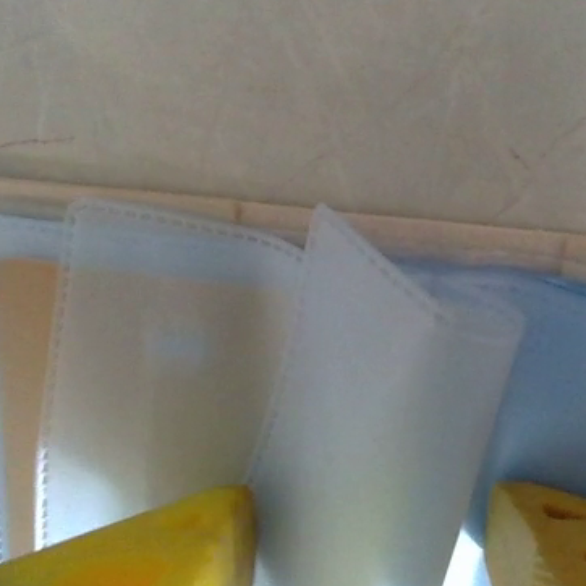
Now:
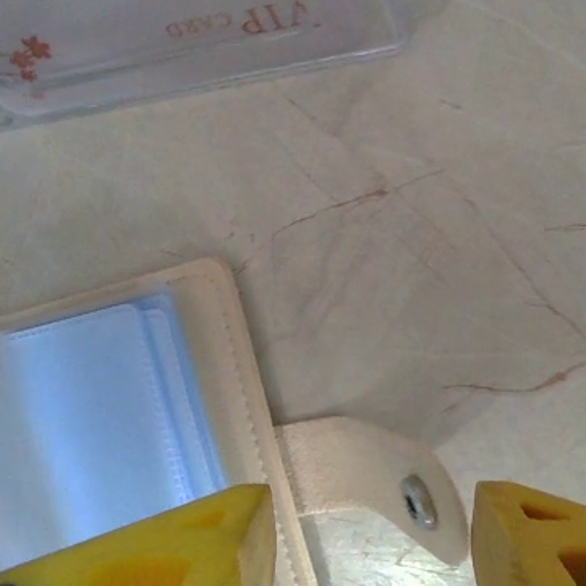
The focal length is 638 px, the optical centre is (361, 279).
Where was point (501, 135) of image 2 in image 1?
out of view
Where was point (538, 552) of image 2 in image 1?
on the gripper
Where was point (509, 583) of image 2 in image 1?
on the gripper
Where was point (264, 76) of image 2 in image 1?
out of view
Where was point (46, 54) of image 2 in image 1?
out of view
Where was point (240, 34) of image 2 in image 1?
out of view
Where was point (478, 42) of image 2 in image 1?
out of view
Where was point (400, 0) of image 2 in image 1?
out of view
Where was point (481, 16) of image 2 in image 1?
out of view
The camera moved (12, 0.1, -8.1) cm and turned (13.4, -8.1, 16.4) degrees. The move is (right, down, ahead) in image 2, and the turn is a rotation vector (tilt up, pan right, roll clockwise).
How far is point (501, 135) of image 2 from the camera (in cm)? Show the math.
Same point in image 1: out of view, so can't triangulate
Estimated depth ≈ 13.0 cm
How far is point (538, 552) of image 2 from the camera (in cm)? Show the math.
Same point in image 1: it moves with the camera, so can't triangulate
Estimated depth ≈ 6.9 cm
